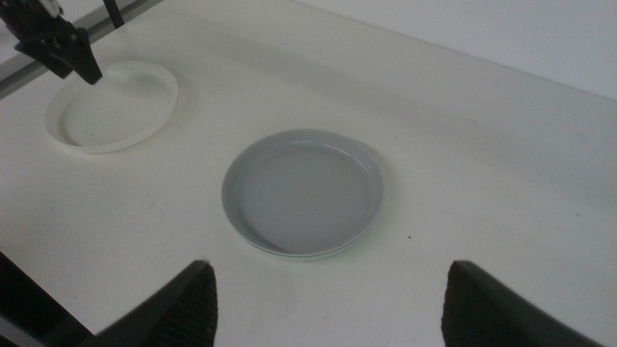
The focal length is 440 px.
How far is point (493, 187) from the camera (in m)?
0.505
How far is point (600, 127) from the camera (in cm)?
55.1
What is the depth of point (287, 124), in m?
0.588
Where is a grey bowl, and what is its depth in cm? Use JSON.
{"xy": [308, 191], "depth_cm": 51.7}
